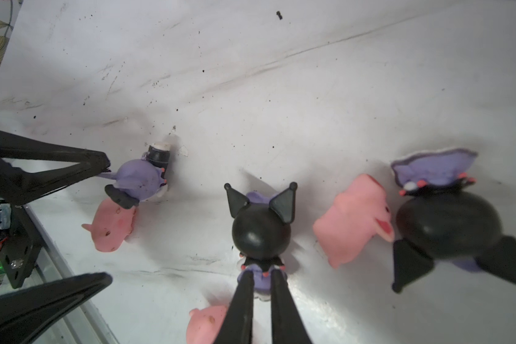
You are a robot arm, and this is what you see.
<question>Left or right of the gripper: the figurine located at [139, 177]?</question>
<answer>Left</answer>
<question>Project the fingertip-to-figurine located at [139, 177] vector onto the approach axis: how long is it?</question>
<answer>0.079 meters</answer>
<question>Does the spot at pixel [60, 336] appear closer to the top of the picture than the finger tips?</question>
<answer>No</answer>
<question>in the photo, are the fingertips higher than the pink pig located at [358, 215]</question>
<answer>No</answer>
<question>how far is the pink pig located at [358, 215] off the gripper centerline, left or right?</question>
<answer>Right 0.049 meters</answer>
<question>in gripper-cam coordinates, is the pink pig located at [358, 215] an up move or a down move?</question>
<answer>Up</answer>
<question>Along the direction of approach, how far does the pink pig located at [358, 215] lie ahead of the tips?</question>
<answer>0.017 meters</answer>
